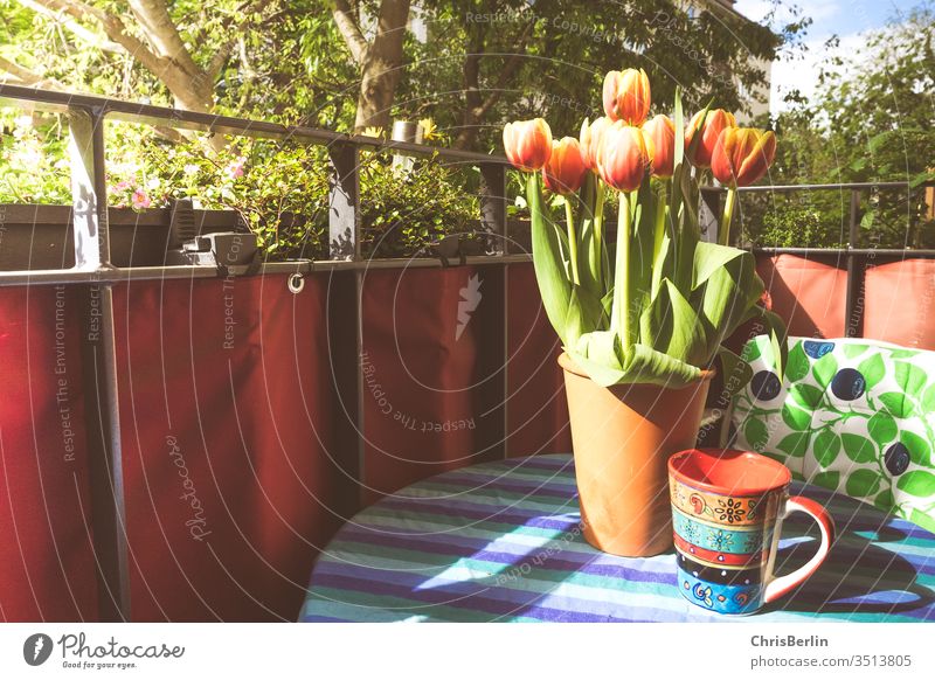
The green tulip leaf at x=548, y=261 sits 753 millimetres from the camera.
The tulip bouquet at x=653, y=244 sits 729 millimetres from the camera.
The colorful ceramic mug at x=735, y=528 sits 625 millimetres from the camera.
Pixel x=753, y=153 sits 670 millimetres from the camera.
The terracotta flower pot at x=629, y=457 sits 706 millimetres from the camera.
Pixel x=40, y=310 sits 712 millimetres from the camera.
